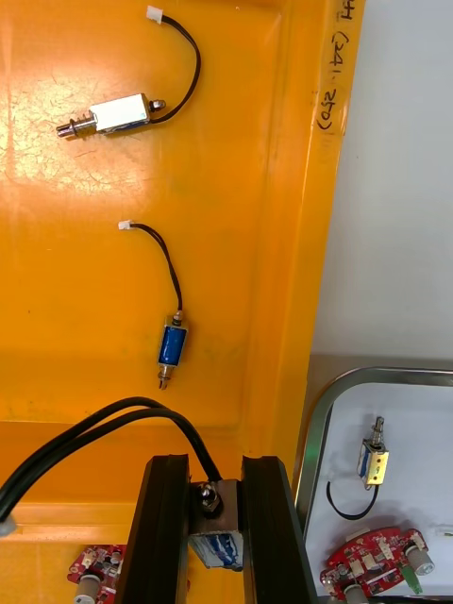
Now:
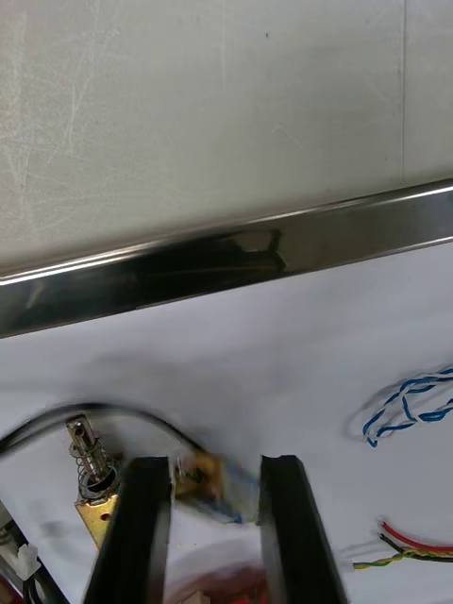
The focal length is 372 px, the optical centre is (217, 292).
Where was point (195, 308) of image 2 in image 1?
[431, 388]
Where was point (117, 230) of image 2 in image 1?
[419, 355]
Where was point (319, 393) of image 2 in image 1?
out of view
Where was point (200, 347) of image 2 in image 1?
[426, 403]
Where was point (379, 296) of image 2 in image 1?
out of view
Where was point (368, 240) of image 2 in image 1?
out of view
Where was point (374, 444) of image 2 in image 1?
out of view
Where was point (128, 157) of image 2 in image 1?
[434, 335]
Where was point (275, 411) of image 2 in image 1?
[439, 438]
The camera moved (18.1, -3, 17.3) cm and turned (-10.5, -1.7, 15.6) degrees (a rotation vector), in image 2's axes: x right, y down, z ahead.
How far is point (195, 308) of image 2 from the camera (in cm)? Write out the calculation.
Match in image 1: (431, 388)
Lens distortion: small
Without the rotation = (431, 388) rotated by (10.5, 1.7, -15.6) degrees = (451, 258)
Shift in x = 451 - 195 = 256 px
Pixels from centre = 451 - 217 = 234 px
Depth = (focal length * move right - pixels from centre * move ahead) / shift = (372 * 18.1 - 234 * 17.3) / 256 = (6733.2 - 4048.2) / 256 = 2685 / 256 = 10.5 cm
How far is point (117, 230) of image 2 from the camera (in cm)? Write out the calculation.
Match in image 1: (419, 355)
Lens distortion: small
Without the rotation = (419, 355) rotated by (10.5, 1.7, -15.6) degrees = (434, 229)
Shift in x = 434 - 117 = 317 px
Pixels from centre = 434 - 217 = 217 px
Depth = (focal length * move right - pixels from centre * move ahead) / shift = (372 * 18.1 - 217 * 17.3) / 317 = (6733.2 - 3754.1) / 317 = 2979.1 / 317 = 9.4 cm
